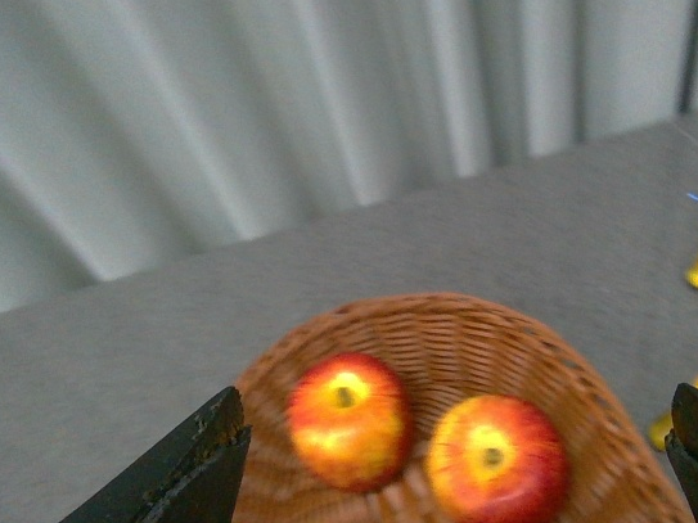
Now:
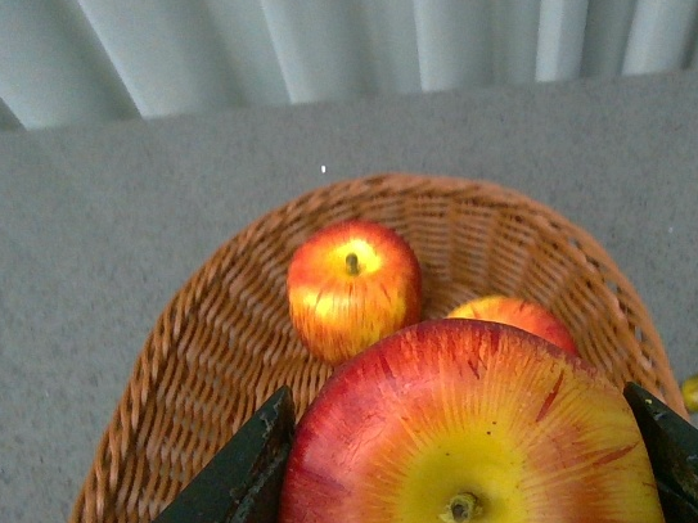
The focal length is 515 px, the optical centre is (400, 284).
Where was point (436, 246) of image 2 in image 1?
[410, 354]
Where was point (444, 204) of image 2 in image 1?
[407, 319]
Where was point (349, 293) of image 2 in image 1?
[346, 424]
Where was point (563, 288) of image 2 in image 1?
[528, 371]
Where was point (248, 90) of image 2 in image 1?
[200, 235]
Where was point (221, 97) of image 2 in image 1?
[176, 246]
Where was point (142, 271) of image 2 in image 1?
[137, 435]
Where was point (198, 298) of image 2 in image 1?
hidden
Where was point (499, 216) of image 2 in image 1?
[459, 319]
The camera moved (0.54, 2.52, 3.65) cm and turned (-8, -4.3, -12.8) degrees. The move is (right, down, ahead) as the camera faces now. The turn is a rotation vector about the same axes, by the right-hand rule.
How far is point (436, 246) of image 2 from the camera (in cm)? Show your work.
In image 1: (410, 354)
Lens distortion: small
With the camera's turn undone = (410, 354) rotated by (8, 4.3, 12.8) degrees = (441, 287)
Parallax in y = 287 - 246 = 41 px
Pixels from centre = 287 - 284 = 3 px
Depth = (focal length · move down - pixels from centre · move ahead) / parallax = (515 · 2.52 - 3 · 3.65) / 41 = (1297.8 - 10.95) / 41 = 1286.85 / 41 = 31.4 cm
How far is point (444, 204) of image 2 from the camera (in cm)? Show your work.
In image 1: (407, 319)
Lens distortion: small
With the camera's turn undone = (407, 319) rotated by (8, 4.3, 12.8) degrees = (446, 253)
Parallax in y = 253 - 204 = 49 px
Pixels from centre = 253 - 284 = -31 px
Depth = (focal length · move down - pixels from centre · move ahead) / parallax = (515 · 2.52 - (-31) · 3.65) / 49 = (1297.8 - (-113.15)) / 49 = 1410.95 / 49 = 28.8 cm
